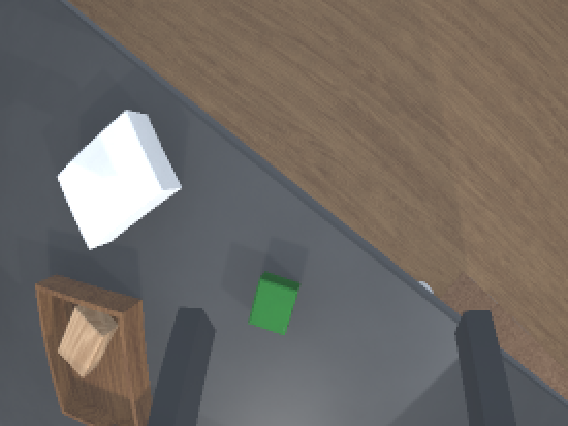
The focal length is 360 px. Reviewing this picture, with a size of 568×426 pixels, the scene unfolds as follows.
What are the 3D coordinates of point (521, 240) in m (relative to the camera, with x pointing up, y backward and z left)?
(-0.083, -0.970, -0.767)

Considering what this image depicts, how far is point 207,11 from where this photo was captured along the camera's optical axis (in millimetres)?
1075

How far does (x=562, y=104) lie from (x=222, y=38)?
3.792ft

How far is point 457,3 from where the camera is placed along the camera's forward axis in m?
0.919

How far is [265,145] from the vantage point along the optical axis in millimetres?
1090

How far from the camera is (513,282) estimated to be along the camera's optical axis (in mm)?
991

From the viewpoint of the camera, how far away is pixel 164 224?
22.2 cm

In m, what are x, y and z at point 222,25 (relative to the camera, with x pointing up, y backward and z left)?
(0.613, -1.071, 0.233)

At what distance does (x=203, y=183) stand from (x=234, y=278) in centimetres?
6.1

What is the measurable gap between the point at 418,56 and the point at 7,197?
106.9cm

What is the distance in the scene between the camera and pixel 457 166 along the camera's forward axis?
0.987 m

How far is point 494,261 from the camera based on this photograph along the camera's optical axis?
3.270 feet

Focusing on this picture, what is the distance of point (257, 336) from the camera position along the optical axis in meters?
0.220
